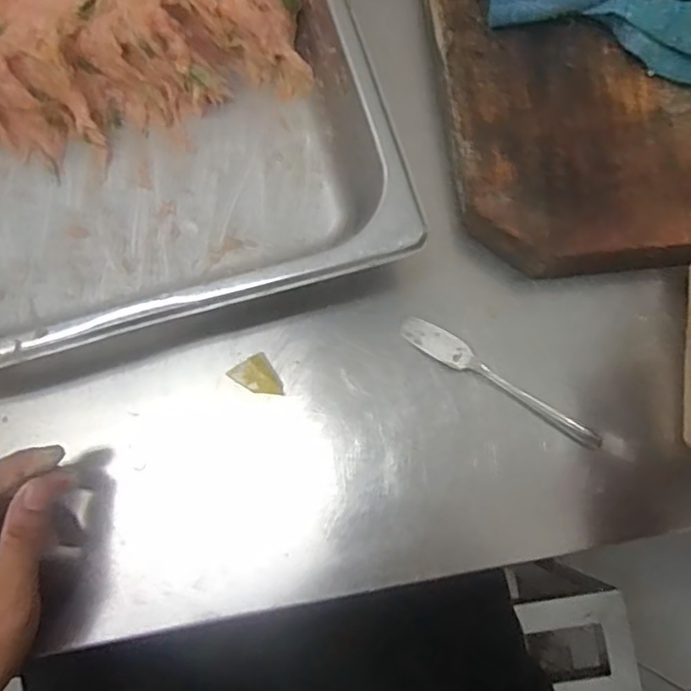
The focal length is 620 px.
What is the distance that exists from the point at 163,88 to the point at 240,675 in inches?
15.93

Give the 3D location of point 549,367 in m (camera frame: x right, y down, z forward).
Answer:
(0.133, 0.014, 0.408)

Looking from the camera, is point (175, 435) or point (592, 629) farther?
point (592, 629)

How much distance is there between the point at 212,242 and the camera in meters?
0.397

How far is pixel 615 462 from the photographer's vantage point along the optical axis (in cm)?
44.1

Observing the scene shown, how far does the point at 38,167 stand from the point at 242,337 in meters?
0.178

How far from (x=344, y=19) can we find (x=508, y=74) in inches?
4.23

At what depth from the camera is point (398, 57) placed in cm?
44.7

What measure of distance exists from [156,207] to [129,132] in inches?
2.36

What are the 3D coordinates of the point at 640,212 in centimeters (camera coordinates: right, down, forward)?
(17.5, -7.9, 37.0)

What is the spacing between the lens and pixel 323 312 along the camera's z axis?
0.389 metres

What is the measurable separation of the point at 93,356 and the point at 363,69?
0.247 m

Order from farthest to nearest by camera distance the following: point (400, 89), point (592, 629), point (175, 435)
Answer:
point (592, 629), point (400, 89), point (175, 435)

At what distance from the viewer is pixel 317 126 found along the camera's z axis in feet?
1.349

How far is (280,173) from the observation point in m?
0.408

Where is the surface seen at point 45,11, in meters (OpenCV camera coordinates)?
(-0.175, -0.194, 0.362)

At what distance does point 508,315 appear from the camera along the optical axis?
40.4 cm

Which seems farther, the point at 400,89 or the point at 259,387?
the point at 400,89

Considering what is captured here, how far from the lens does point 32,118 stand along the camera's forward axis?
398 mm

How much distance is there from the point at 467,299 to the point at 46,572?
29.3 centimetres

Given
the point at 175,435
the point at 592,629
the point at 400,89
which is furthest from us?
the point at 592,629

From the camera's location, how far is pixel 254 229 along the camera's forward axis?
401mm
